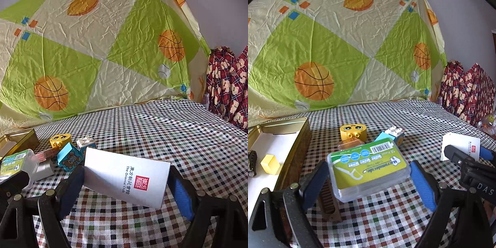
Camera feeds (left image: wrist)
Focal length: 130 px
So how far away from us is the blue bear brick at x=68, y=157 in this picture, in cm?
The blue bear brick at x=68, y=157 has a depth from the camera of 19.7cm.

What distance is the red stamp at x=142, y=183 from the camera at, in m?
The range from the camera to the red stamp at x=142, y=183 is 0.090m.

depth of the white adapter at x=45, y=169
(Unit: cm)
The range from the camera to the white adapter at x=45, y=169 is 18.6cm.

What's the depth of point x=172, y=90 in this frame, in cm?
The camera is separated from point x=172, y=90 by 52.3cm.

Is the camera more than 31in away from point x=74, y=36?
No

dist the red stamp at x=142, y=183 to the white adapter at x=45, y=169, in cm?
The straight-line distance between the red stamp at x=142, y=183 and the white adapter at x=45, y=169 is 19.0cm.

